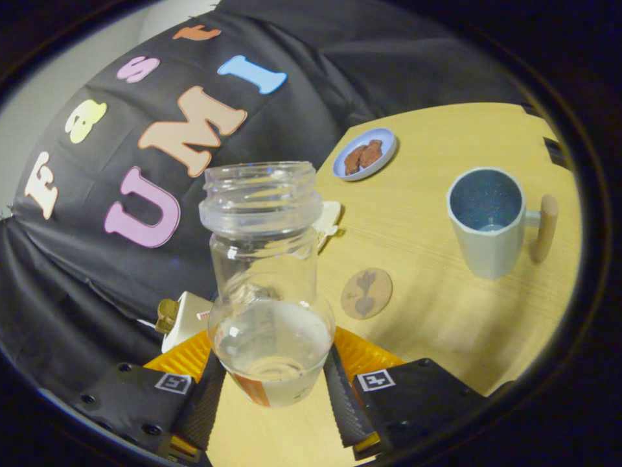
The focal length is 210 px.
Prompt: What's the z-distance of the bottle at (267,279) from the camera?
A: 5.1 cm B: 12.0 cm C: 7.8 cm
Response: C

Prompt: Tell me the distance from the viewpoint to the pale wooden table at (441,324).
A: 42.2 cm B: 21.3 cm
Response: B

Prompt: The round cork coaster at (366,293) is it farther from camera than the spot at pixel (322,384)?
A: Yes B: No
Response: A

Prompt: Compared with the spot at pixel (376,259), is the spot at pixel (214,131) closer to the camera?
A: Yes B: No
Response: B

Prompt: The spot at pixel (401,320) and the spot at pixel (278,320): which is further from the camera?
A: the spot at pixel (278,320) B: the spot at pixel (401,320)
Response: B

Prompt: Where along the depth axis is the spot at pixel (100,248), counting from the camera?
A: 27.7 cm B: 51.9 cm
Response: B

